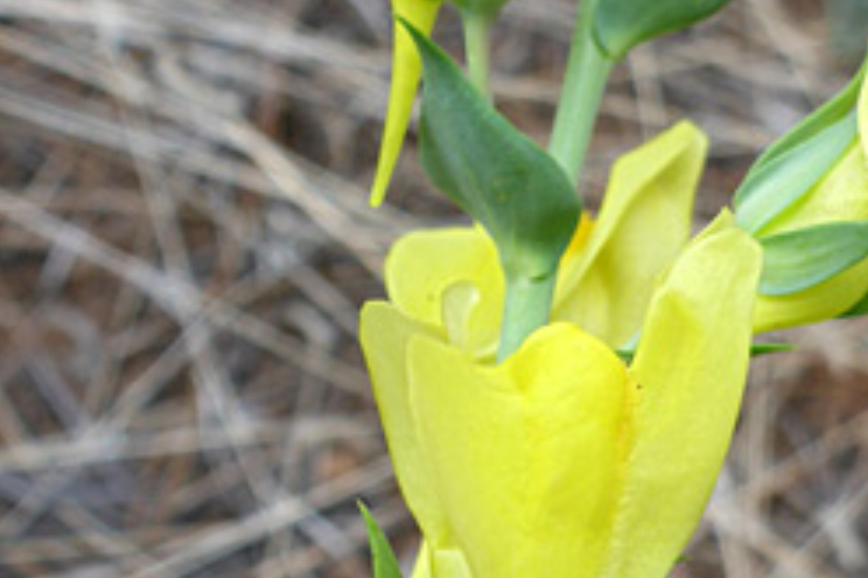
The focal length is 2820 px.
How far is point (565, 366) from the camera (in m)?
0.14
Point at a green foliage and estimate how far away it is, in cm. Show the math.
Pixel: (495, 169)
Endpoints: (411, 33), (558, 264)
Span in the image = √((558 - 411)² + (264 - 33)²) = 274 px
Real span ≈ 1.5 cm
Depth = focal length · real span / span in the image = 2820 · 1.5 / 274 = 15.4 cm
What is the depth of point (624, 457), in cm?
14.2
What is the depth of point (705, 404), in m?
0.14
